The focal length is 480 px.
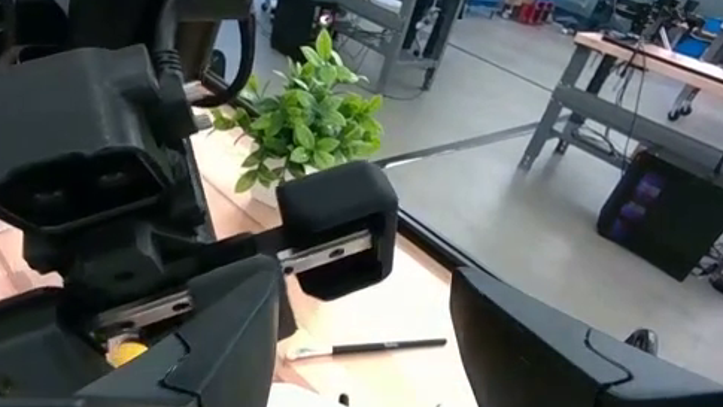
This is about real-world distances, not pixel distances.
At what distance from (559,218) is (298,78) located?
2.516 m

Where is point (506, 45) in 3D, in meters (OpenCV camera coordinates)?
(1.438, -1.578, 4.963)

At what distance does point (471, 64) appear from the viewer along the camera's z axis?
484.3 cm

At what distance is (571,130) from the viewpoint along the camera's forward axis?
3.095 metres

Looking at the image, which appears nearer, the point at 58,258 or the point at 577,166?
the point at 58,258

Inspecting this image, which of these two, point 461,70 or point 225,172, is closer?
point 225,172

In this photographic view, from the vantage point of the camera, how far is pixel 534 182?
2999 millimetres

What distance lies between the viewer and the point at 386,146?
2.859 meters

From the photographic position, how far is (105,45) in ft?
0.574

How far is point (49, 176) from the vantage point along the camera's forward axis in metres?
0.120

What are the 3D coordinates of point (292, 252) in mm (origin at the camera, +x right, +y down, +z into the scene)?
(-25, 18, 174)

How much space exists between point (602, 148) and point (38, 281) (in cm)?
314.3

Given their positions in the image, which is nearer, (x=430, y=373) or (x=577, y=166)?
(x=430, y=373)

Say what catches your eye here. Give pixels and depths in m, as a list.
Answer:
- potted plant (301,117): 0.429 m

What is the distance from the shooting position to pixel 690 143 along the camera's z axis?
95.75 inches

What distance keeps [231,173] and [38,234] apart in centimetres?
41.8

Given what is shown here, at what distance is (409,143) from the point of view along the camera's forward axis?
2.982m

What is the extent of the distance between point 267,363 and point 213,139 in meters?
0.560
